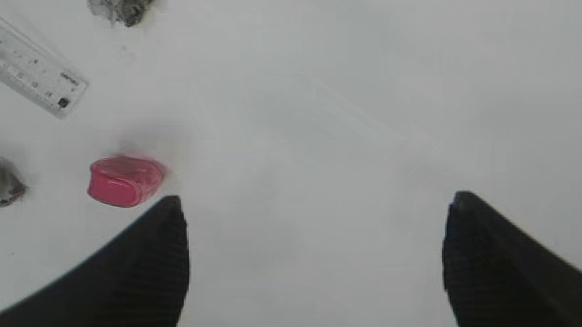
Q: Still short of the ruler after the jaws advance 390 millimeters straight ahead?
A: no
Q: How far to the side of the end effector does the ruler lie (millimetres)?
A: About 173 millimeters left, I think.
